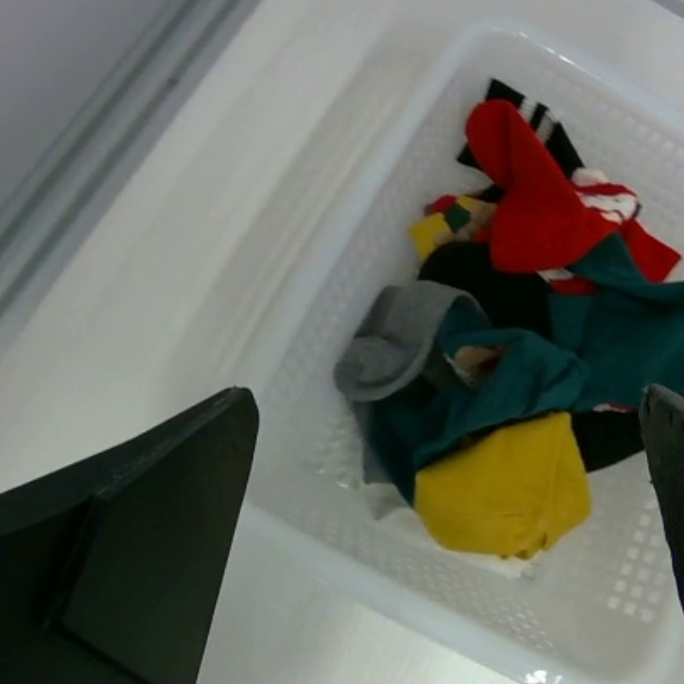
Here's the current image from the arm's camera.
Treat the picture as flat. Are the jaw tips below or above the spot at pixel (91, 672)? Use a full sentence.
In the picture, the jaw tips are above the spot at pixel (91, 672).
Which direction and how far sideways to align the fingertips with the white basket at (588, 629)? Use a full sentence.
The horizontal offset in the image from the tool tip to the white basket at (588, 629) is 8.6 cm right.
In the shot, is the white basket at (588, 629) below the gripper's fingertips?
Yes.
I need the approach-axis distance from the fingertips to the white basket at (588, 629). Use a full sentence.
The remaining forward travel before the fingers are even with the white basket at (588, 629) is 2.6 cm.
